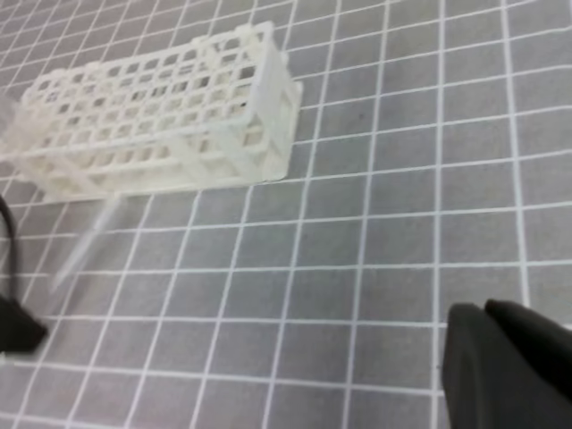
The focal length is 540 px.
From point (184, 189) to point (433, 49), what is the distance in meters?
0.23

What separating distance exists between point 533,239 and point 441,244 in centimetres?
5.0

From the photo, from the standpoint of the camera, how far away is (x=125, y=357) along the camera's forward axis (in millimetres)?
376

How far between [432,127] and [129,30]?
1.325 feet

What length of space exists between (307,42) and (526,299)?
0.999 feet

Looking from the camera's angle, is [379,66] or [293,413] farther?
[379,66]

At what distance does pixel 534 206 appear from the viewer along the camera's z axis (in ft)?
1.07

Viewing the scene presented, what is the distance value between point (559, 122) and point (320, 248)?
0.17m

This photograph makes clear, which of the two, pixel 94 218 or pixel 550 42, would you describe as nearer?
pixel 550 42

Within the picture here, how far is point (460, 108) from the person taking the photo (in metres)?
0.39

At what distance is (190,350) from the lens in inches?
14.15

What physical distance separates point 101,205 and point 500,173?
0.32 m

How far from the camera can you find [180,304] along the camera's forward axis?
0.38 metres

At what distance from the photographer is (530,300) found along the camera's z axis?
11.71 inches

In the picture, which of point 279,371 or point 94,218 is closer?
point 279,371

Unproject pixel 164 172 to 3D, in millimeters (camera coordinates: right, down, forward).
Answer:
(-90, -46, 439)

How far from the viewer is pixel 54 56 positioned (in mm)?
665

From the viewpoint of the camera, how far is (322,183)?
0.40 m

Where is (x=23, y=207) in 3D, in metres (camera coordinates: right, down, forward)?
(-0.238, -0.021, 0.517)

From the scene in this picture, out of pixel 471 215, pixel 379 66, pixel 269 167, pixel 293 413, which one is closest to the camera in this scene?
pixel 293 413

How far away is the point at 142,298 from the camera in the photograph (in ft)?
1.31

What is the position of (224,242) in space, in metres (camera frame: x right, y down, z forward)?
(-0.038, 0.010, 0.400)

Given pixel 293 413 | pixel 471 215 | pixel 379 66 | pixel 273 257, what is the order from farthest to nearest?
pixel 379 66, pixel 273 257, pixel 471 215, pixel 293 413
